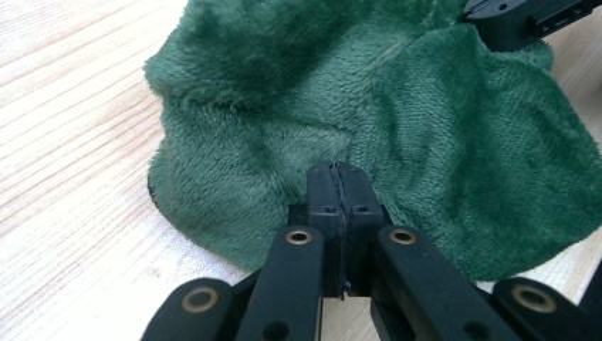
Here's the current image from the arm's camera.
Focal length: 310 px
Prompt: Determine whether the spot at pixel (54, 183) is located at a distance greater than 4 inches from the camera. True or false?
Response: True

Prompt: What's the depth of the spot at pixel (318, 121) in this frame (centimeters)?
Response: 10

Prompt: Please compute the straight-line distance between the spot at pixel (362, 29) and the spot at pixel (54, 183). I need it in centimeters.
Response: 14

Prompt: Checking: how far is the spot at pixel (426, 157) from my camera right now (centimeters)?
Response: 11

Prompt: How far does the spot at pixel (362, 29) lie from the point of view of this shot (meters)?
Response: 0.13

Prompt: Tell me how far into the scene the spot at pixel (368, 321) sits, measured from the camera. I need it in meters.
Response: 0.12

